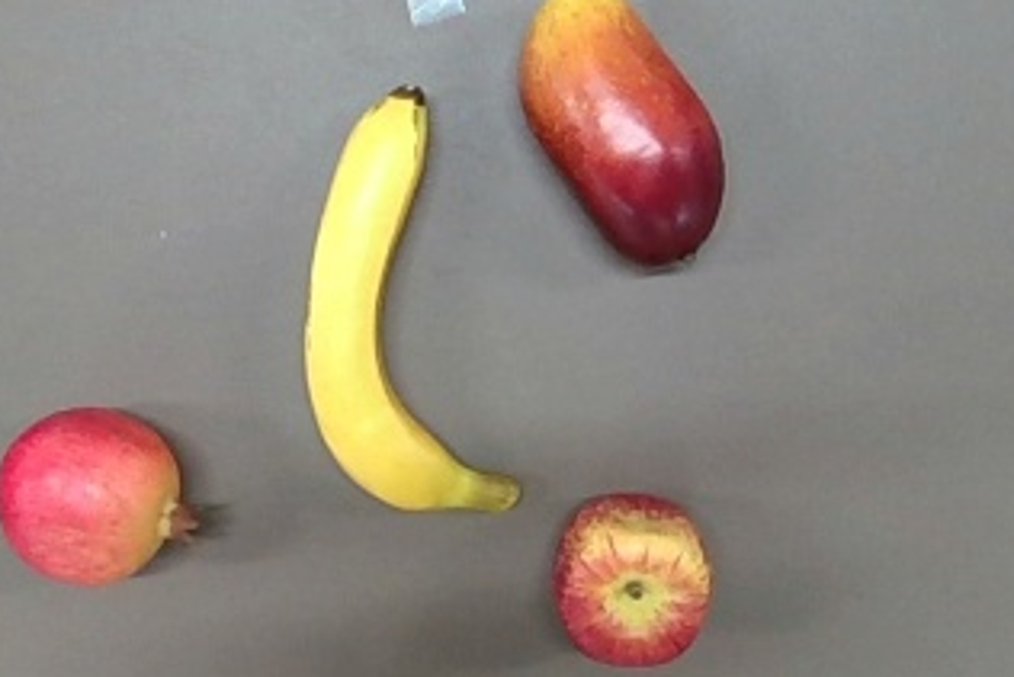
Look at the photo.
(1) Which of the two gets the smaller horizontal pixel coordinate, the curved yellow banana or the oblong red-yellow fruit at [617, 117]?
(1) the curved yellow banana (2) the oblong red-yellow fruit
Solution: 1
(2) Of the curved yellow banana and the apple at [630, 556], how many sit further right in the photo than the apple: none or one?
(1) none (2) one
Solution: 1
(3) If the photo were a map with north at the top, would the curved yellow banana be north of the apple?
(1) yes (2) no
Solution: 1
